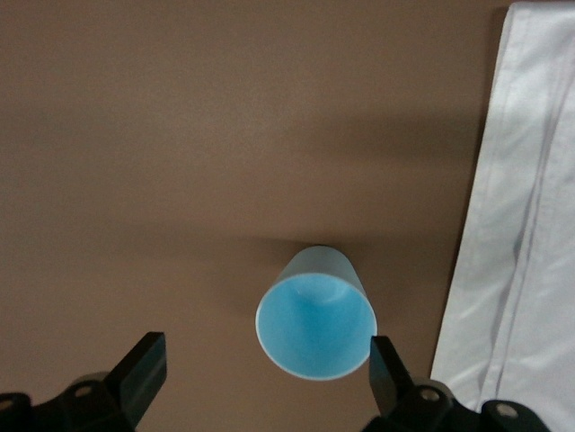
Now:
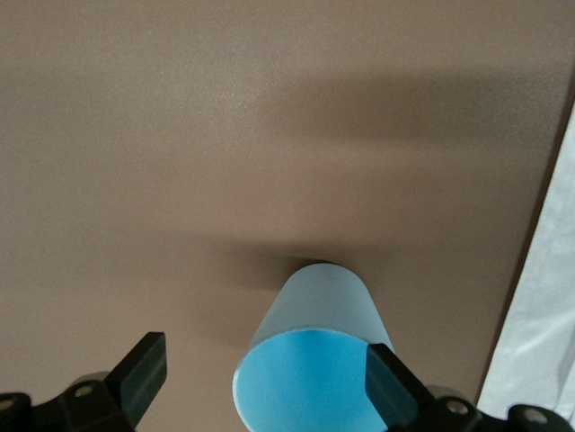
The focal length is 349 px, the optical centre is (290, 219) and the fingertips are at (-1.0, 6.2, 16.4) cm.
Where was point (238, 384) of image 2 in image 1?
[259, 323]
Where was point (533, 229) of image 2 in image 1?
[463, 224]
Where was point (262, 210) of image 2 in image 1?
[270, 207]
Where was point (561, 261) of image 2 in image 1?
[484, 246]
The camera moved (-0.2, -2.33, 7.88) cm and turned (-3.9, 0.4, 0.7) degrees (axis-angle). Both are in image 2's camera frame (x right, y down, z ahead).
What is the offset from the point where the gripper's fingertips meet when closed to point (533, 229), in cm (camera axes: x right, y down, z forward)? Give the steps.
Same point in image 1: (463, 224)
Lens distortion: small
Corrected for the turn = (463, 224) rotated by (3.9, -0.4, -0.7) degrees = (460, 198)
Shift in x = 460 - 533 = -73 px
Pixels from centre = 460 - 290 = 170 px
Depth = (focal length * move right - pixels from centre * move ahead) / shift = (349 * (-0.2) - 170 * 7.88) / (-73) = (-69.8 - 1339.6) / (-73) = -1409.4 / (-73) = 19.3 cm
Right of the camera ≈ 13.6 cm
Down from the camera ≈ 0.6 cm
Offset = (right, down, depth) - fingertips = (13.6, 0.6, 19.3) - (-1.0, 6.2, 16.4) = (14.6, -5.6, 2.9) cm
Between the fingers? no
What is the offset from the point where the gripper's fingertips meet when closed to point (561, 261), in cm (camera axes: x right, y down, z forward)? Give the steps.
Same point in image 1: (484, 246)
Lens distortion: small
Corrected for the turn = (484, 246) rotated by (3.9, -0.4, -0.7) degrees = (480, 220)
Shift in x = 480 - 561 = -81 px
Pixels from centre = 480 - 290 = 190 px
Depth = (focal length * move right - pixels from centre * move ahead) / shift = (349 * (-0.2) - 190 * 7.88) / (-81) = (-69.8 - 1497.2) / (-81) = -1567 / (-81) = 19.3 cm
Right of the camera = (x - centre x) * depth / focal length = (561 - 290) * 19.3 / 349 = 15.0 cm
Down from the camera = (y - centre y) * depth / focal length = (261 - 219) * 19.3 / 349 = 2.3 cm
Offset = (right, down, depth) - fingertips = (15.0, 2.3, 19.3) - (-1.0, 6.2, 16.4) = (16.0, -3.9, 2.9) cm
Between the fingers? no
